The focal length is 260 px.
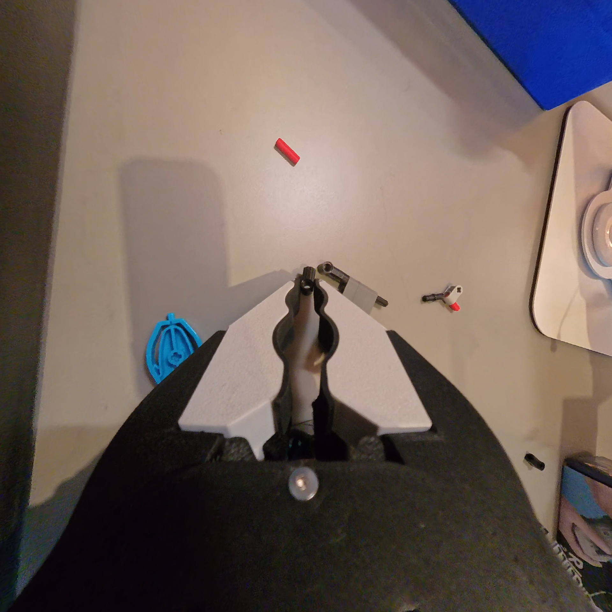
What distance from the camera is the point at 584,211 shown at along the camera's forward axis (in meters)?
0.25

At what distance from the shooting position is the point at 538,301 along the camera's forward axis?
0.749 feet

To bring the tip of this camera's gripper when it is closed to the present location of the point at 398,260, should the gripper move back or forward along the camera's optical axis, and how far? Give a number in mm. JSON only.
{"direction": "forward", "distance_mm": 30}

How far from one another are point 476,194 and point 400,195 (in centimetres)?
7.4

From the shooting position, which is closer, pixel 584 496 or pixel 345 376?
pixel 345 376

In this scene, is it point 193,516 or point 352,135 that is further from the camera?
point 352,135

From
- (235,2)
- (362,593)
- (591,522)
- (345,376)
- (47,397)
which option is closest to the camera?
(362,593)

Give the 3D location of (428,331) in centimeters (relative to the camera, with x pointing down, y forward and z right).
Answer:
(2.0, 19.3, 9.2)

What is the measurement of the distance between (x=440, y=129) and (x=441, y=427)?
21.7 cm

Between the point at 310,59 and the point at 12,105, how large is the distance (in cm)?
14.9

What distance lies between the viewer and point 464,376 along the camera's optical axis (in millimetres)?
206

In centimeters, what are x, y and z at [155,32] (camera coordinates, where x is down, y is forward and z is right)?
(-13.7, 12.9, -7.6)

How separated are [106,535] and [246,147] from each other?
16.5 centimetres

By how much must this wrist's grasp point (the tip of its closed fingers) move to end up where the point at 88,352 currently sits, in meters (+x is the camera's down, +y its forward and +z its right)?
(0.037, -0.029, -0.105)

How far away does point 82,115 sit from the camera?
12.0 centimetres

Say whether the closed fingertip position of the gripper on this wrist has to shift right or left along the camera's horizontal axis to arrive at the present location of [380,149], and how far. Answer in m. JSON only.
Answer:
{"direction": "right", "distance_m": 0.050}

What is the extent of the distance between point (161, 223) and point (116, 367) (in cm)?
7.6

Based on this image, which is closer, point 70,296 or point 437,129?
point 70,296

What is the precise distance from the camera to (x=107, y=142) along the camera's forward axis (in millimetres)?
124

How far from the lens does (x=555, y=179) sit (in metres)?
0.23

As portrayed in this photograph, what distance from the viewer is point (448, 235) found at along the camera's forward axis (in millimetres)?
197

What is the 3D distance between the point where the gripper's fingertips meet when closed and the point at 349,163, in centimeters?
8.5

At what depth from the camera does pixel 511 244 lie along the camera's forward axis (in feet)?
0.72

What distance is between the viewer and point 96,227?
0.12 meters

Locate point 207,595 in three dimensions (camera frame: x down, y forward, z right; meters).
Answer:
(0.042, 0.037, -0.014)

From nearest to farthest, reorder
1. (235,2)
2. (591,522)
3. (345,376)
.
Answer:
1. (345,376)
2. (235,2)
3. (591,522)
